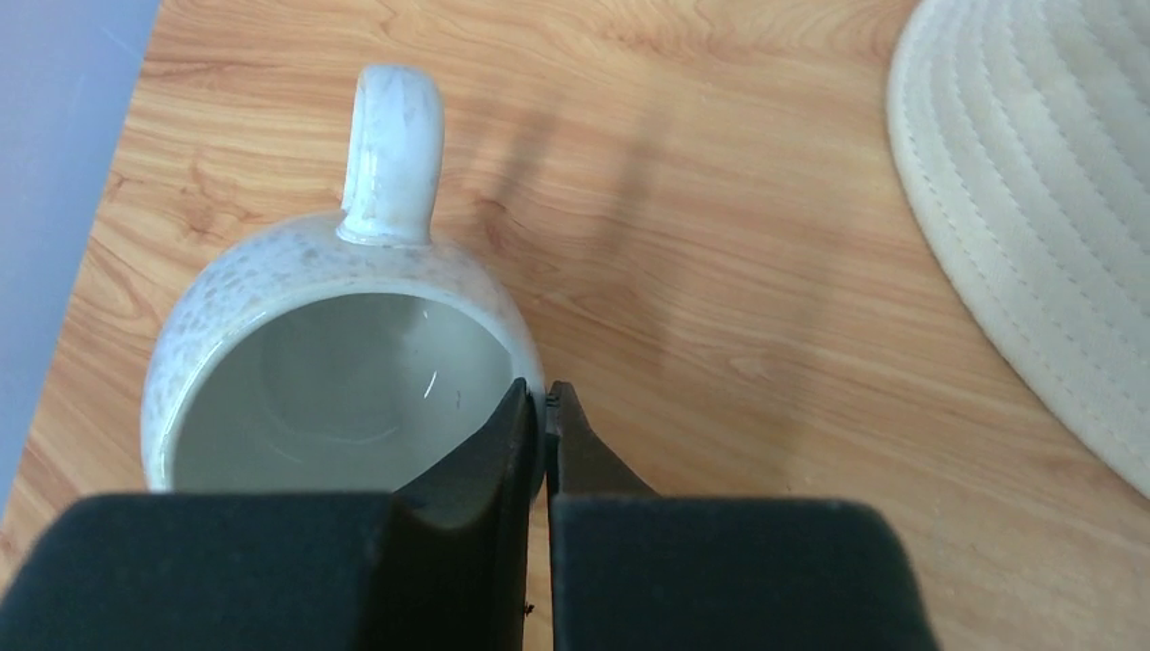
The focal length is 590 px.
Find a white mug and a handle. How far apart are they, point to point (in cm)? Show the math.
White mug: pixel (345, 346), depth: about 17.1 cm
Handle: pixel (396, 115), depth: about 12.0 cm
Gap in the image plane: about 5.8 cm
Depth gap = 17.1 - 12.0 = 5.1 cm
Straight-line distance = sqrt(gap in the image plane^2 + depth gap^2) = sqrt(5.8^2 + 5.1^2) = 7.7 cm
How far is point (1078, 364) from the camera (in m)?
0.127
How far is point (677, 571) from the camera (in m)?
0.031
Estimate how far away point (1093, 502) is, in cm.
12.6
